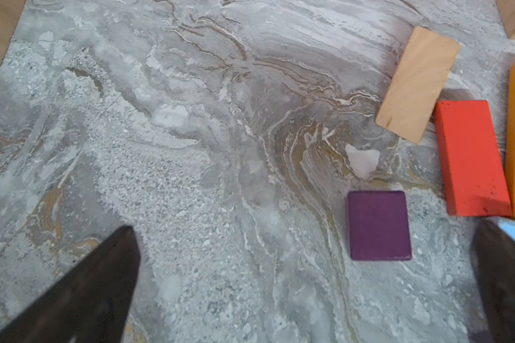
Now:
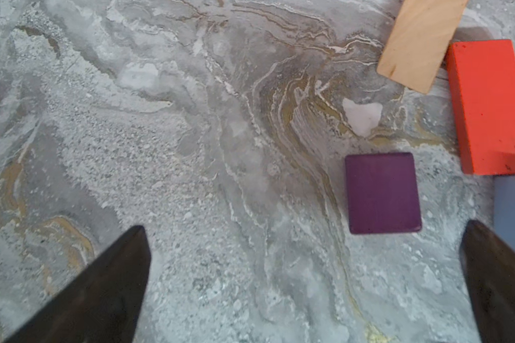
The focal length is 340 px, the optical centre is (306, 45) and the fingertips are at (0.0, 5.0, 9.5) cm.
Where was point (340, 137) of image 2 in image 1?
[343, 178]
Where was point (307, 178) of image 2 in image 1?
[313, 214]
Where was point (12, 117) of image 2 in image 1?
[56, 147]
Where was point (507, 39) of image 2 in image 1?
[484, 100]
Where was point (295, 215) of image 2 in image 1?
[301, 246]
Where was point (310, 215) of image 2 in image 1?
[315, 247]
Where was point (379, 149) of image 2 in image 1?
[377, 189]
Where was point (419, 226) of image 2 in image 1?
[411, 258]
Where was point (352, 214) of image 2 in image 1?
[352, 244]
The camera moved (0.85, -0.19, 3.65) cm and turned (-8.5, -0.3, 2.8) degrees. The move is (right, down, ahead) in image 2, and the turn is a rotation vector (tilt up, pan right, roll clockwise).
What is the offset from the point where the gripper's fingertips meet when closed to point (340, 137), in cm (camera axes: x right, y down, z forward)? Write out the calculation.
In image 1: (343, 178)
Lens distortion: small, but non-square pixels can throw off triangulation
Estimated depth: about 17.8 cm
Right of the camera: about 1.8 cm
Down from the camera: about 4.5 cm
From the fingertips = (right, down, depth) - fingertips = (1.8, 4.5, 17.8) - (0.0, 5.0, 9.5) = (1.8, -0.5, 8.3) cm
Between the fingers? no
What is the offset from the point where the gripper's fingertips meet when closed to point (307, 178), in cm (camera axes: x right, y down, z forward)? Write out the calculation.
In image 1: (313, 214)
Lens distortion: small, but non-square pixels can throw off triangulation
Estimated depth: about 17.4 cm
Right of the camera: about 0.1 cm
Down from the camera: about 6.4 cm
From the fingertips = (right, down, depth) - fingertips = (0.1, 6.4, 17.4) - (0.0, 5.0, 9.5) = (0.1, 1.4, 7.9) cm
Between the fingers? no
